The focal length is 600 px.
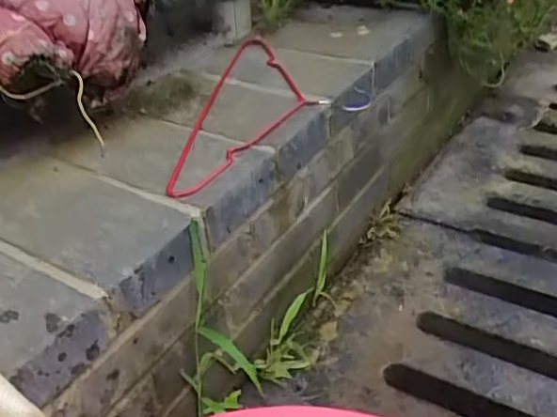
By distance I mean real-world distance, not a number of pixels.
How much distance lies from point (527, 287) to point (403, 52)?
372 millimetres

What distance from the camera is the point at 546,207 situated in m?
0.957

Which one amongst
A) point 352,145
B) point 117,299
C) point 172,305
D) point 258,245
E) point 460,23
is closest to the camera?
point 117,299

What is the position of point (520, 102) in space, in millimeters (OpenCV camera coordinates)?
(499, -218, 1225)

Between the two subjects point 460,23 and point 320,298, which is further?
point 460,23

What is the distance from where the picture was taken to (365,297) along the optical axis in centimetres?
83.1

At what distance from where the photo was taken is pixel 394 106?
887mm

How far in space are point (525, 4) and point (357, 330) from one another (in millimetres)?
616

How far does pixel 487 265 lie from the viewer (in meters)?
0.859

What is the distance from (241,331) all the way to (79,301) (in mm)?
247

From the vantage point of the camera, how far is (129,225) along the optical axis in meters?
0.538

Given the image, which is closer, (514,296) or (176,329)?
(176,329)

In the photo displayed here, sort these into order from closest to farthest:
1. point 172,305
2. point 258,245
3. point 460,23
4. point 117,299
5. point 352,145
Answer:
point 117,299
point 172,305
point 258,245
point 352,145
point 460,23

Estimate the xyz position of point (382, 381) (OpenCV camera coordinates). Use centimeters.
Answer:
(12.7, 21.2, 72.6)

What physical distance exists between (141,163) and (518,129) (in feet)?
2.667

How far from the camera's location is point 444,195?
1012 mm

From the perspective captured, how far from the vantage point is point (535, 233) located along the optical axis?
2.941 ft

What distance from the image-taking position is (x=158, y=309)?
1.763 ft

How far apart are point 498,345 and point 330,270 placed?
23.8 cm

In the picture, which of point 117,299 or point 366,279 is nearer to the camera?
point 117,299

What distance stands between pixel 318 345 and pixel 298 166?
9.58 inches

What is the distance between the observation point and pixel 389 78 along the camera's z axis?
2.720 ft

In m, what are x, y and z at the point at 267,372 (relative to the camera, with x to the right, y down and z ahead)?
(-0.013, 0.200, 0.724)
